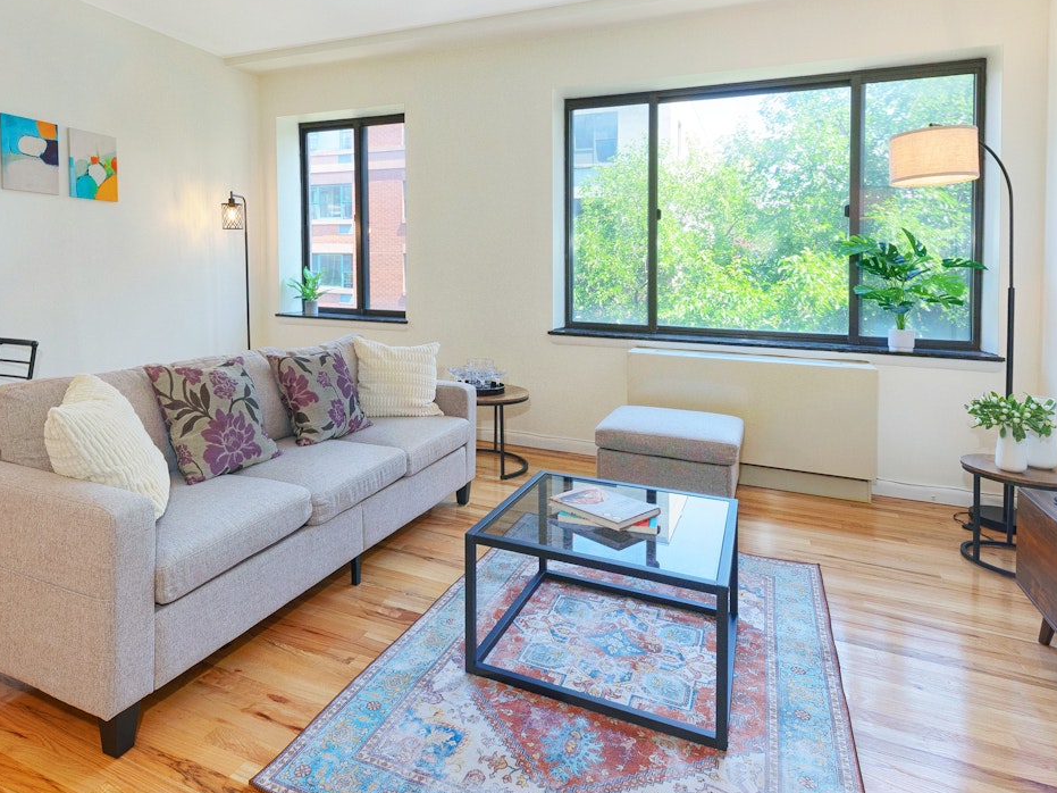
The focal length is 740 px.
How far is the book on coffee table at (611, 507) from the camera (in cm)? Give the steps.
Endpoints: (549, 497), (659, 513)
True size ≈ 36.5 cm
Apparent size = sqrt((659 - 549)^2 + (513 - 497)^2) = 111 px
Distance from the camera = focal length * true size / apparent size = 740 * 36.5 / 111 = 243.3 cm
